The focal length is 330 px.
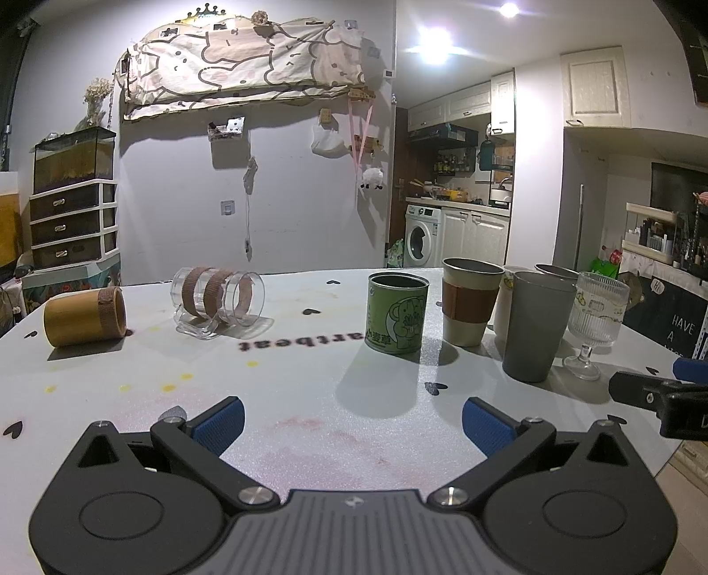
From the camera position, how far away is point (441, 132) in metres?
2.61

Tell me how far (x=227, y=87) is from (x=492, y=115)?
6.103 feet

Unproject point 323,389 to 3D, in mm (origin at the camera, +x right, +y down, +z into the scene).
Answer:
(-28, 63, 314)

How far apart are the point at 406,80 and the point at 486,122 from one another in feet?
2.49

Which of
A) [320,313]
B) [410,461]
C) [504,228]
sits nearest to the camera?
[410,461]

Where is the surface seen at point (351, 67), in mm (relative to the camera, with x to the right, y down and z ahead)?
(-4, -988, 993)

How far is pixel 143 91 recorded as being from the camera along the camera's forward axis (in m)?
0.80

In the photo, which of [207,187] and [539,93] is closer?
[207,187]

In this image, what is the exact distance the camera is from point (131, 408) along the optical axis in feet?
0.83

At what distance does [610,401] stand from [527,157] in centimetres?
195.7

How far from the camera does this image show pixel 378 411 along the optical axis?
11.17 inches

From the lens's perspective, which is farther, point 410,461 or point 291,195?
point 291,195

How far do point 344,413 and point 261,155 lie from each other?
44.74 inches

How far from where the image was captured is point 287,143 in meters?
1.11

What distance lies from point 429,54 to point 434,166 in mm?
1742

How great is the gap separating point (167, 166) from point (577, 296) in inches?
51.06

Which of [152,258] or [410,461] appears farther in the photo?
[152,258]

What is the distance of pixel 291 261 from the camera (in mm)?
1293

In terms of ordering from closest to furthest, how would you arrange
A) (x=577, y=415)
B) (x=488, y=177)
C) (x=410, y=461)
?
(x=410, y=461)
(x=577, y=415)
(x=488, y=177)

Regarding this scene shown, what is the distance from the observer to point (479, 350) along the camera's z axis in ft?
1.32

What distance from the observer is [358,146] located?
3.865 ft

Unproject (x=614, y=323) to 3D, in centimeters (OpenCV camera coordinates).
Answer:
(30.0, 0.0, 29.1)

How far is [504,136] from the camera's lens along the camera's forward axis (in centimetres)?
188.3
